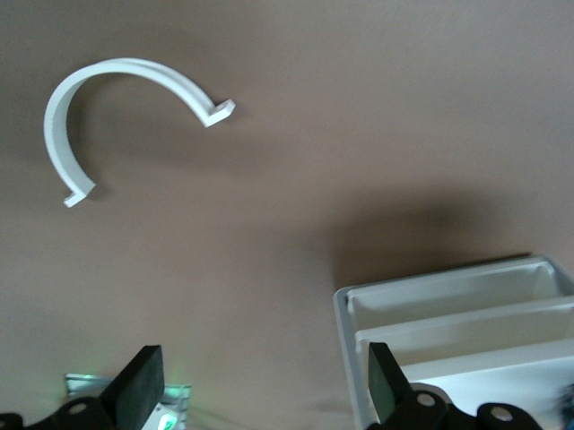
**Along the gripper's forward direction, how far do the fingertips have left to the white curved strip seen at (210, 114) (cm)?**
15.8 centimeters

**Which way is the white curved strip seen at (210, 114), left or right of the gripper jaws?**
left

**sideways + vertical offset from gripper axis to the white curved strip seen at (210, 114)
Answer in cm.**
left 6.1 centimeters, then up 14.2 centimeters

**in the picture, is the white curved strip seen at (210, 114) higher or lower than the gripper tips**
higher

